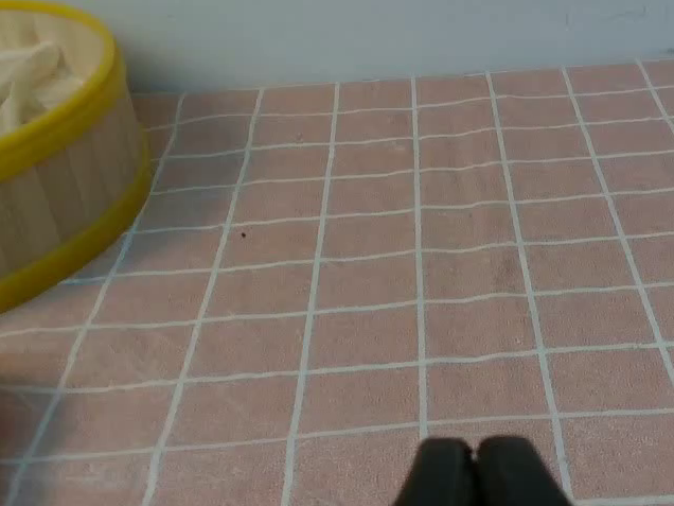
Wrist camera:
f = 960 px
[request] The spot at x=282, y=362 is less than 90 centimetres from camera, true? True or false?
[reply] true
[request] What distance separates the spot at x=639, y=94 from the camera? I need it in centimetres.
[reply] 55.6 centimetres
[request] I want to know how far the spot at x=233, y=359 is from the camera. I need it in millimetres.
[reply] 398 millimetres
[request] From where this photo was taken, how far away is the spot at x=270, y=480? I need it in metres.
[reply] 0.338 metres
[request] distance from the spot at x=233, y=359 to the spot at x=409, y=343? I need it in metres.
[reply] 0.072 metres
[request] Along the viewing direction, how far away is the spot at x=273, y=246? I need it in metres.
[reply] 0.466 metres
